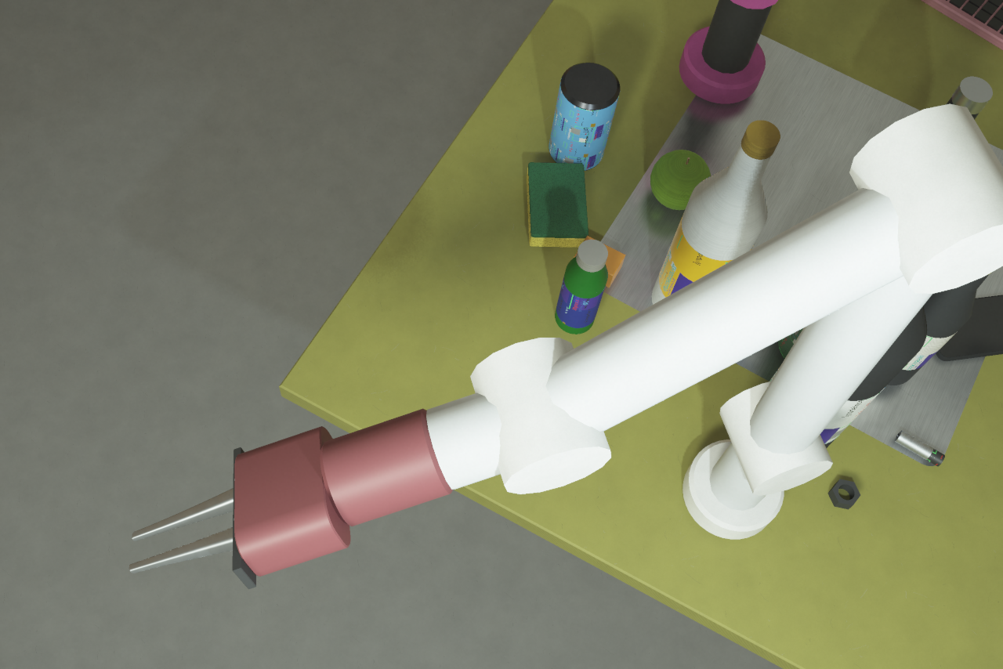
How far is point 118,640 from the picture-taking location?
1.872 m

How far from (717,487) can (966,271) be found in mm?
478

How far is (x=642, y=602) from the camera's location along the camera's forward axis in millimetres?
1968

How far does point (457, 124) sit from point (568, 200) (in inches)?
49.74

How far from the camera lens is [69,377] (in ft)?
6.841

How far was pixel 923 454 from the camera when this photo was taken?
1126 millimetres

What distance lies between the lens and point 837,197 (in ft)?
4.202

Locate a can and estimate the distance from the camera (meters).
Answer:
[584, 114], 1.173 meters

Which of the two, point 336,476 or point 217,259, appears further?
point 217,259

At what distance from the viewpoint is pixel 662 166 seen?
121.6 centimetres

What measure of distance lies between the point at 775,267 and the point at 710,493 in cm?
48.2

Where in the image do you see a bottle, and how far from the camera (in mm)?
(582,288), 1086 mm

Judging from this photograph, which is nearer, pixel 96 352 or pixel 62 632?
pixel 62 632

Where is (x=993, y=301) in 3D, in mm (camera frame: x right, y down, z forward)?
(558, -38, 1221)

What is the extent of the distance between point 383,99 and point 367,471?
186.7 cm

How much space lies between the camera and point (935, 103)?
1358mm

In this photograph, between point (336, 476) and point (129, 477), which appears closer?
point (336, 476)

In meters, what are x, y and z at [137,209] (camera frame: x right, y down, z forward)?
(-0.766, -0.263, 2.266)

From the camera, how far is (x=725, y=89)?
130.4cm
